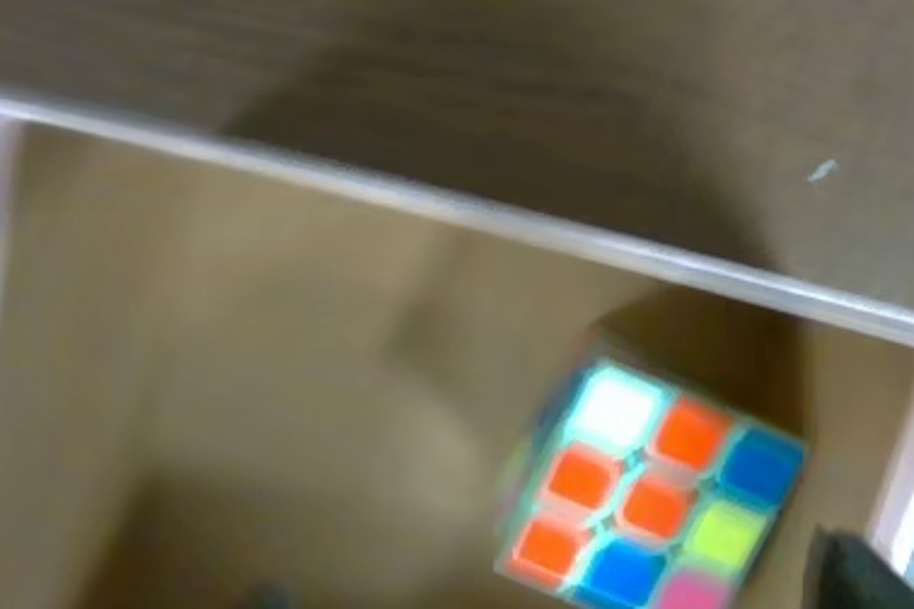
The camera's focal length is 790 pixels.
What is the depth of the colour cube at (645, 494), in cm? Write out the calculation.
True size ≈ 6.2 cm
Opposite edges: (592, 607), (695, 391)
Size in the image = sqrt((695 - 592)^2 + (607 - 391)^2) = 239 px
Depth = focal length * true size / size in the image = 790 * 6.2 / 239 = 20.5 cm
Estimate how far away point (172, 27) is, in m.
0.235
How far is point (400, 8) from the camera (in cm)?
23.1
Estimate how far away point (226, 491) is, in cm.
25.6
